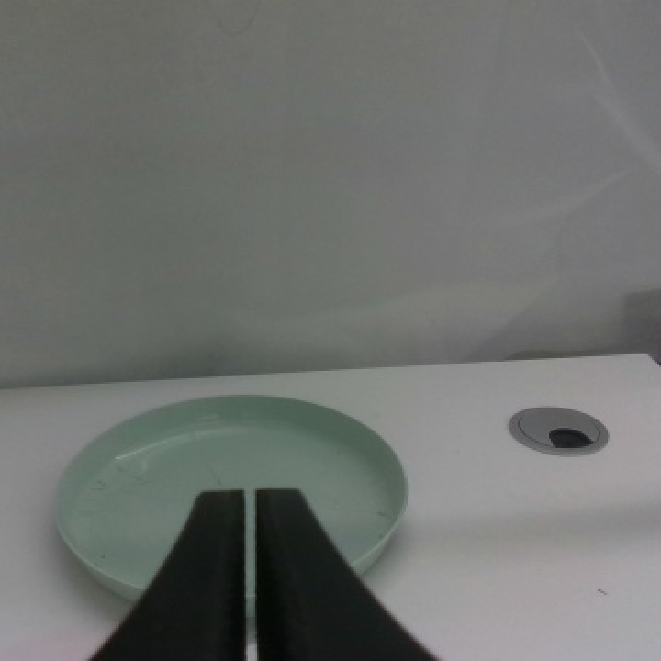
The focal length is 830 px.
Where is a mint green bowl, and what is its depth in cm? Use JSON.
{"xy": [241, 441], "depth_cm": 50.5}
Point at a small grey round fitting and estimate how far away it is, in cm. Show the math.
Location: (566, 432)
Edge pixels: (509, 431), (606, 431)
Apparent span = 606 - 509 = 97 px
Actual span ≈ 5.7 cm
Distance from the camera = focal length × actual span / apparent span = 830 × 5.7 / 97 = 48.8 cm
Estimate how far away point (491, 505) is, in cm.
43.6
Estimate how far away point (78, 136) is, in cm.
54.5
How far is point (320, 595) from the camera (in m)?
0.086
